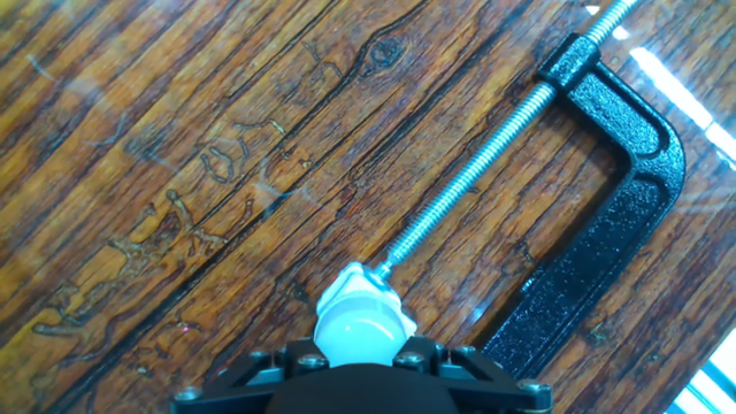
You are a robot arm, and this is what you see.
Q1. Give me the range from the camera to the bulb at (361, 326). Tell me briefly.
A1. I'd say 26.7 centimeters.

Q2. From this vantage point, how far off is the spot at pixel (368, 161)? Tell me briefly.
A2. About 36.5 centimeters from the camera.

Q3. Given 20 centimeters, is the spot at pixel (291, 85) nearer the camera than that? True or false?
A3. false

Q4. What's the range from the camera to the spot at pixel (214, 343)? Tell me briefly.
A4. It's about 36.1 centimeters away.

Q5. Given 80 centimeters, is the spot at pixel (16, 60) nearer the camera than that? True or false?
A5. true

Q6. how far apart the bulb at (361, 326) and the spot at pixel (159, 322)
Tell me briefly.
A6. Roughly 17.0 centimeters.

